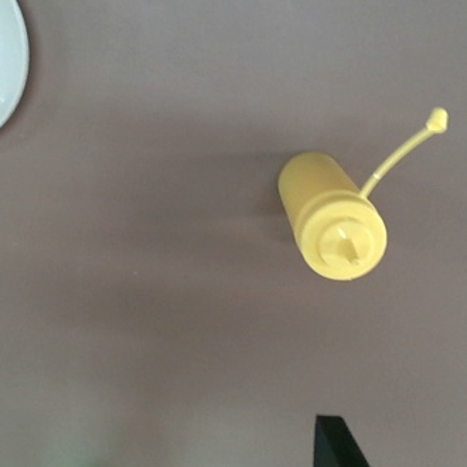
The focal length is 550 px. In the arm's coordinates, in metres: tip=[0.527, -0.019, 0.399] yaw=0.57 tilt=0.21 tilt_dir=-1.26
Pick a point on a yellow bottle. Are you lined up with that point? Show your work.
Yellow bottle: pixel (337, 225)
Where the gripper would land: (201, 161)
Error right in the image ≈ 0.101 m
Error up in the image ≈ -0.011 m
Image right, in the arm's axes = (cos(yaw), sin(yaw)) = (cos(0.57), sin(0.57)) = (0.842, 0.540)
Image up, in the arm's axes = (-sin(yaw), cos(yaw)) = (-0.540, 0.842)
Move = error right * image right + error up * image up = 0.101 * (0.842, 0.540) + (-0.011) * (-0.540, 0.842) = (0.091, 0.045) m
Goal = tip + move = (0.527, -0.019) + (0.091, 0.045) = (0.618, 0.026) m
Distance to move = sqrt(0.091^2 + 0.045^2) = 0.102 m
Lined up (within 0.02 m)? 0.102 >= 0.02, so no
